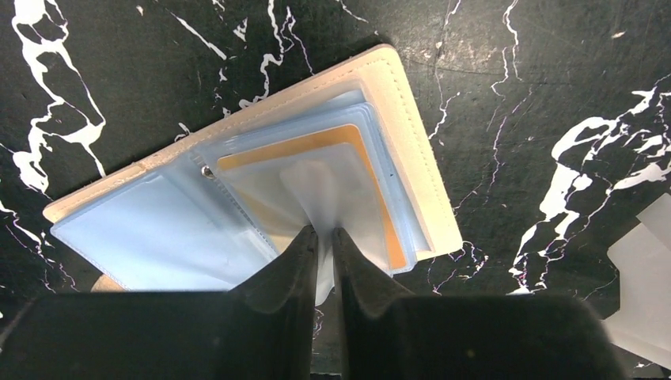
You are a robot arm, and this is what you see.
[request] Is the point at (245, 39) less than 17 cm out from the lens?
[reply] yep
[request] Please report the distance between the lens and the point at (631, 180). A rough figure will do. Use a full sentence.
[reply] The camera sees the point at (631, 180) at a depth of 14 cm.
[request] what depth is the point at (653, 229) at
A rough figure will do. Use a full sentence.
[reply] From where the picture was taken, the point at (653, 229) is about 14 cm away.
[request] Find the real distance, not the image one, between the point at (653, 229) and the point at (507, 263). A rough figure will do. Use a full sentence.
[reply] The segment joining the point at (653, 229) and the point at (507, 263) has a length of 6 cm.
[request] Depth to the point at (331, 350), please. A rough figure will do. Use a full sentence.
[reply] Along the camera's viewing axis, the point at (331, 350) is 23 cm out.
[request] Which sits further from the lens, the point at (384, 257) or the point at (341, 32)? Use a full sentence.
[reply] Comparing how far the point at (341, 32) and the point at (384, 257) are from the camera, the farther is the point at (384, 257).
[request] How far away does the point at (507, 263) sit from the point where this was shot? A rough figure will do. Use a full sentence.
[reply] The camera depth at the point at (507, 263) is 17 cm.
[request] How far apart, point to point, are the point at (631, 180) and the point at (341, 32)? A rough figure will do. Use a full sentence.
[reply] A string stretched from the point at (631, 180) to the point at (341, 32) would measure 13 cm.
